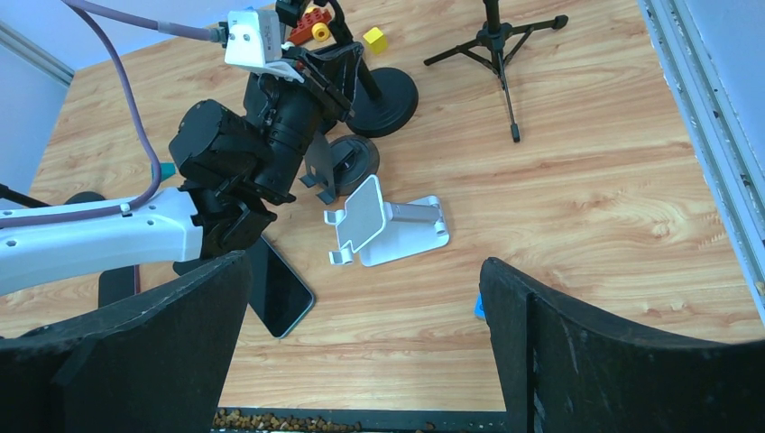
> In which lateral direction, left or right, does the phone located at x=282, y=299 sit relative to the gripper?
left
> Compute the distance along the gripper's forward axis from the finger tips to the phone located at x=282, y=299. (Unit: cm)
15 centimeters
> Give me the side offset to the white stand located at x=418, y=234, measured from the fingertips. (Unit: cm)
right by 5 centimeters
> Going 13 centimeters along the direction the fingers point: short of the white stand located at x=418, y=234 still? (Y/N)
Y
